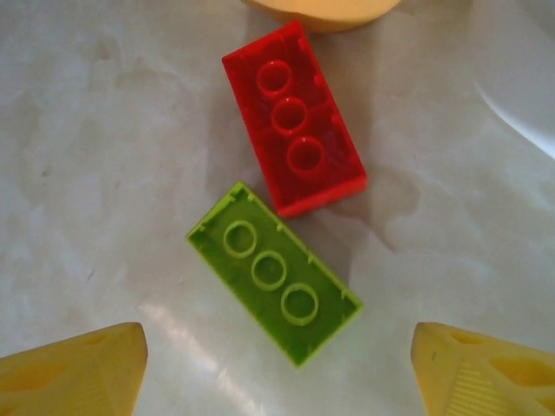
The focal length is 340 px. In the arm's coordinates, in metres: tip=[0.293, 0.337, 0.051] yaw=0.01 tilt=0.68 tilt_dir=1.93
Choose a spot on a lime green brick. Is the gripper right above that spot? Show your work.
Lime green brick: at (273, 273)
Where the gripper would land: (299, 326)
Gap right in the image ≈ -0.009 m
Gap up in the image ≈ 0.018 m
Image right, in the arm's axes = (cos(yaw), sin(yaw)) = (cos(0.01), sin(0.01)) = (1.000, 0.010)
Image up, in the arm's axes = (-sin(yaw), cos(yaw)) = (-0.010, 1.000)
Move = gap right × image right + gap up × image up = -0.009 × (1.000, 0.010) + 0.018 × (-0.010, 1.000) = (-0.009, 0.018) m
Goal = tip + move = (0.293, 0.337) + (-0.009, 0.018) = (0.284, 0.355) m
Distance to move = √((-0.009)² + 0.018²) = 0.02012 m
Lined up (within 0.02 m)? 0.02012 ≥ 0.02, so no
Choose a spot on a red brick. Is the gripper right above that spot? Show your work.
Red brick: at (295, 131)
Where the gripper would land: (299, 326)
Gap right in the image ≈ 0.003 m
Gap up in the image ≈ 0.066 m
Image right, in the arm's axes = (cos(yaw), sin(yaw)) = (cos(0.01), sin(0.01)) = (1.000, 0.010)
Image up, in the arm's axes = (-sin(yaw), cos(yaw)) = (-0.010, 1.000)
Move = gap right × image right + gap up × image up = 0.003 × (1.000, 0.010) + 0.066 × (-0.010, 1.000) = (0.002, 0.066) m
Goal = tip + move = (0.293, 0.337) + (0.002, 0.066) = (0.295, 0.403) m
Distance to move = √(0.002² + 0.066²) = 0.066 m
Lined up (within 0.02 m)? 0.066 ≥ 0.02, so no
